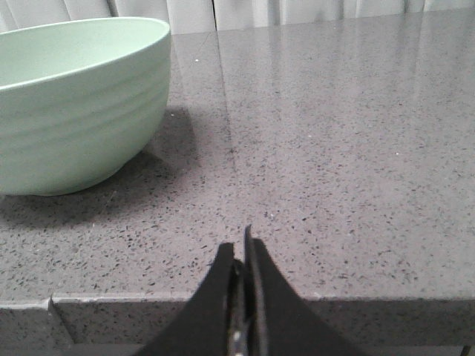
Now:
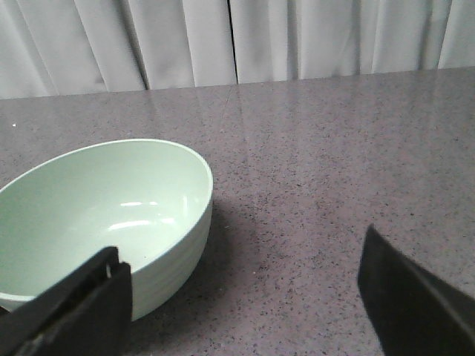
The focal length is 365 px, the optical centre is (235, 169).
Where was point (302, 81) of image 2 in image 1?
[284, 25]
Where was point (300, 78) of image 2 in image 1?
[282, 24]
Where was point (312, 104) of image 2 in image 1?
[294, 39]
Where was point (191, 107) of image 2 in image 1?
hidden
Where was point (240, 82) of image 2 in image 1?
[219, 29]
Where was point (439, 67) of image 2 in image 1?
[425, 10]
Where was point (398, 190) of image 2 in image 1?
[385, 90]
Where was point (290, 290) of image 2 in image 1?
[263, 166]
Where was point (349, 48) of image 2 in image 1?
out of view
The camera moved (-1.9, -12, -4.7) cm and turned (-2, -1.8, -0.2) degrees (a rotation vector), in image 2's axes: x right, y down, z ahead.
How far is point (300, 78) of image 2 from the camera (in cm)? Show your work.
Same point in image 1: (282, 24)
Lens distortion: small
Without the rotation = (282, 24) rotated by (2, 1.8, 0.2) degrees = (295, 9)
Disparity in y = 9 - 78 = -69 px
Pixels from centre = 9 - 169 = -160 px
Depth = (focal length · move down - pixels from centre · move ahead) / disparity = (365 · (-12) - (-160) · (-4.7)) / (-69) = (-4380 - 752) / (-69) = -5132 / (-69) = 74.4 cm
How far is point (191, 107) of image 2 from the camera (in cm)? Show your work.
Same point in image 1: hidden, so can't triangulate
Depth ≈ 68.9 cm
